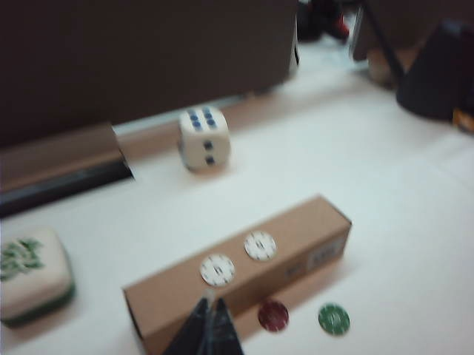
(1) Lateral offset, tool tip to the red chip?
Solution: Right: 46 millimeters.
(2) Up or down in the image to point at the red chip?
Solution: Down.
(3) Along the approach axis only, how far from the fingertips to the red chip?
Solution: 219 millimeters.
